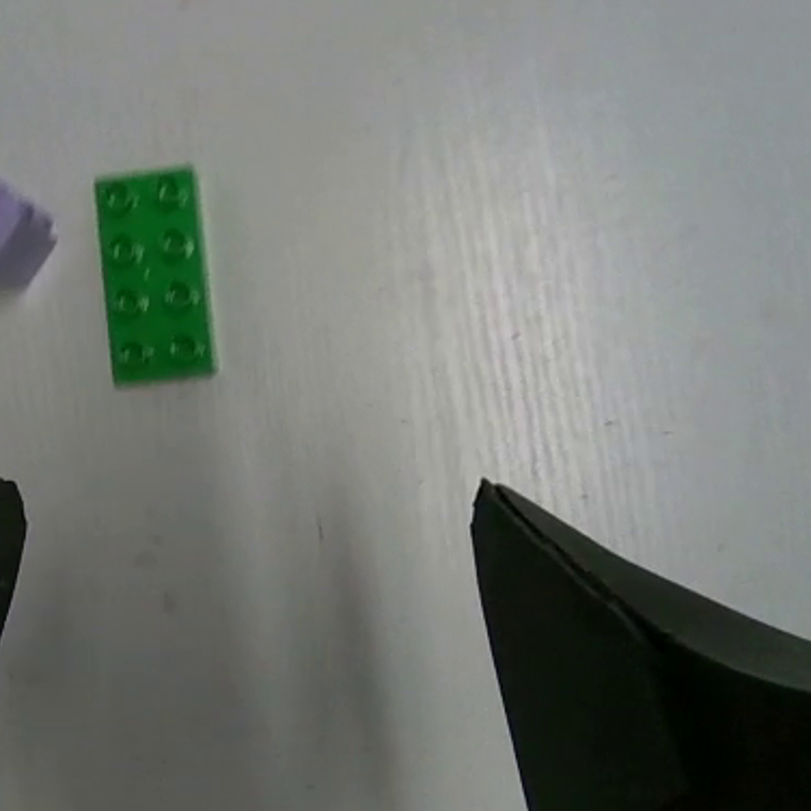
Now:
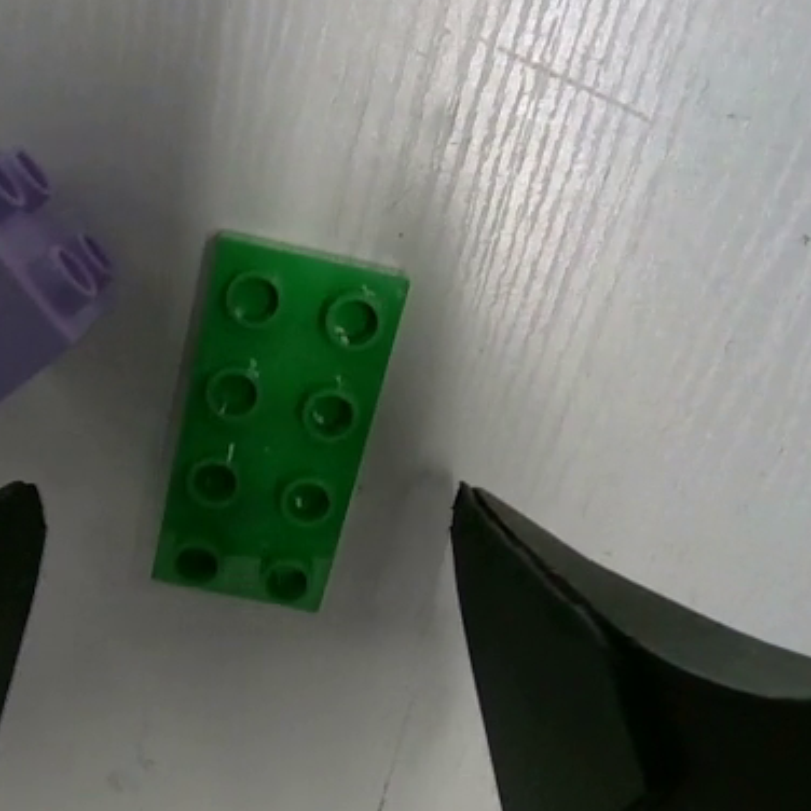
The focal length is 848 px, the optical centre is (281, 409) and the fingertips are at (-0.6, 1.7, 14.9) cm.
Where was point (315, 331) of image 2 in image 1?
[154, 204]
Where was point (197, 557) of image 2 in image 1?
[133, 352]
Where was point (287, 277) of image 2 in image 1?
[133, 183]
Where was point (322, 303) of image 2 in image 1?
[155, 190]
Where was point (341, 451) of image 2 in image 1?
[188, 261]
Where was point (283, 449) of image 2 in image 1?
[156, 270]
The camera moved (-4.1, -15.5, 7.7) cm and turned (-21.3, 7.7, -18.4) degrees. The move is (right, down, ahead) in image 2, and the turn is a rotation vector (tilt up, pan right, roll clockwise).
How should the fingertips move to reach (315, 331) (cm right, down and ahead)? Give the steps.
Same point in image 1: (154, 204)
Lens distortion: small
Corrected for the turn = (154, 204) rotated by (21.3, -7.7, 18.4) degrees = (145, -250)
Shift in y = -250 - 331 = -581 px
Pixels from centre = -250 - 409 = -659 px
Depth = (focal length * move down - pixels from centre * move ahead) / shift = (848 * (-15.5) - (-659) * 7.7) / (-581) = (-13144 - (-5074.3)) / (-581) = -8069.7 / (-581) = 13.9 cm
Right of the camera = (x - centre x) * depth / focal length = (315 - 281) * 13.9 / 848 = 0.6 cm
Down from the camera = (y - centre y) * depth / focal length = (331 - 409) * 13.9 / 848 = -1.3 cm
Offset = (right, down, depth) - fingertips = (0.6, -1.3, 13.9) - (-0.6, 1.7, 14.9) = (1.2, -3.0, -1.0) cm
If I closed now, would that point be between the fingertips? no
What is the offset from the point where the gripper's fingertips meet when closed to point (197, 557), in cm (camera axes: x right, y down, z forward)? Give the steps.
Same point in image 1: (133, 352)
Lens distortion: small
Corrected for the turn = (133, 352) rotated by (21.3, -7.7, 18.4) degrees = (74, -65)
Shift in y = -65 - 557 = -622 px
Pixels from centre = -65 - 409 = -474 px
Depth = (focal length * move down - pixels from centre * move ahead) / shift = (848 * (-15.5) - (-474) * 7.7) / (-622) = (-13144 - (-3649.8)) / (-622) = -9494.2 / (-622) = 15.3 cm
Right of the camera = (x - centre x) * depth / focal length = (197 - 281) * 15.3 / 848 = -1.5 cm
Down from the camera = (y - centre y) * depth / focal length = (557 - 409) * 15.3 / 848 = 2.7 cm
Offset = (right, down, depth) - fingertips = (-1.5, 2.7, 15.3) - (-0.6, 1.7, 14.9) = (-0.9, 1.0, 0.4) cm
If I closed now, would that point be between the fingertips? yes
